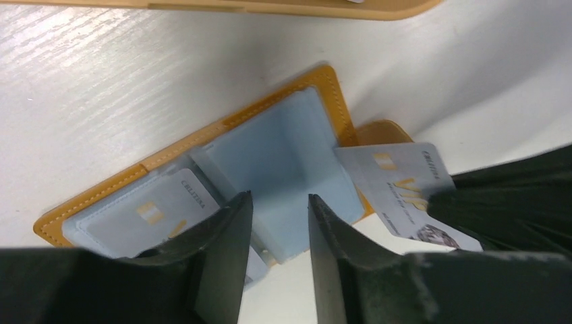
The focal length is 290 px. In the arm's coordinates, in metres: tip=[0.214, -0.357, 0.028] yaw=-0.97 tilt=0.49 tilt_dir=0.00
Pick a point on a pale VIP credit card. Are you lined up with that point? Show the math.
Pale VIP credit card: pixel (398, 171)
Going straight down, the gripper lands at: (277, 190)
Error right in the picture ≈ 0.055 m
Error up in the picture ≈ 0.015 m
Picture right, in the arm's axes = (cos(yaw), sin(yaw)) = (cos(-0.97), sin(-0.97)) = (0.565, -0.825)
Picture up, in the arm's axes = (-sin(yaw), cos(yaw)) = (0.825, 0.565)
Move = error right × picture right + error up × picture up = 0.055 × (0.565, -0.825) + 0.015 × (0.825, 0.565) = (0.043, -0.037) m
New position = tip + move = (0.214, -0.357) + (0.043, -0.037) = (0.257, -0.394) m
Distance to move = √(0.043² + (-0.037)²) = 0.057 m
Lined up (within 0.02 m)? 0.057 ≥ 0.02, so no
